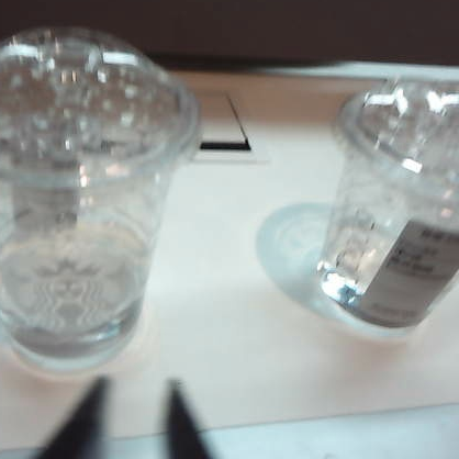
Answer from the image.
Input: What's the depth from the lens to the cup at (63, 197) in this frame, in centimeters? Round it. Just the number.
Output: 15
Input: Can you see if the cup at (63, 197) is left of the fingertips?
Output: Yes.
